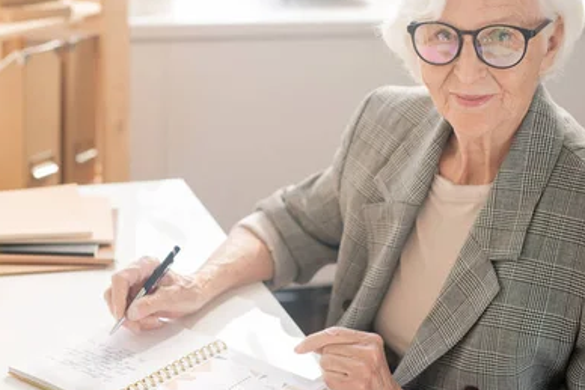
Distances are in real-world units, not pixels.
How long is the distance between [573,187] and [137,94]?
1423mm

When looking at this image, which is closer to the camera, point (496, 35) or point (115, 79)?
point (496, 35)

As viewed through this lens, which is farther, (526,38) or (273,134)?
(273,134)

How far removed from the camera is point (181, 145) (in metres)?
2.75

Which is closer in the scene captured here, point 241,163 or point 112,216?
point 112,216

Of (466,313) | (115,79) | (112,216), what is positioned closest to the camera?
(466,313)

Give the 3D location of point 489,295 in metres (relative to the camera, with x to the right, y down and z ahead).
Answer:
(0.24, 0.13, 1.45)

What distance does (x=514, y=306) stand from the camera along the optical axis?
145 centimetres

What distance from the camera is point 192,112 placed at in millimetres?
2724

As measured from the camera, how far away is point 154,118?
2.70m

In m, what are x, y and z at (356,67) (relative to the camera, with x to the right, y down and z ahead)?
(0.15, -0.31, 2.78)

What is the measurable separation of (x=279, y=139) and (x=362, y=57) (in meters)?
0.28

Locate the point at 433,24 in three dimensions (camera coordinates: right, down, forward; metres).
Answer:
(0.18, -0.22, 1.51)

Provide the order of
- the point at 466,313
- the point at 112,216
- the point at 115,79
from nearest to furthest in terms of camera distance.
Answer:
the point at 466,313
the point at 112,216
the point at 115,79

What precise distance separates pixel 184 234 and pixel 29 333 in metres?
0.39

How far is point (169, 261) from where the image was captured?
149 cm

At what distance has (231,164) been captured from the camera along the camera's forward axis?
280cm

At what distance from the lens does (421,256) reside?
5.30ft

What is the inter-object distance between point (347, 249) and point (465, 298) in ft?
0.92

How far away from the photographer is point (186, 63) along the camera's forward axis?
2.68 metres

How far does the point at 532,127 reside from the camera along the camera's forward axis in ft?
4.95

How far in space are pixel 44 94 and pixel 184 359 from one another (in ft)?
3.80

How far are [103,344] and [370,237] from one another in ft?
1.51
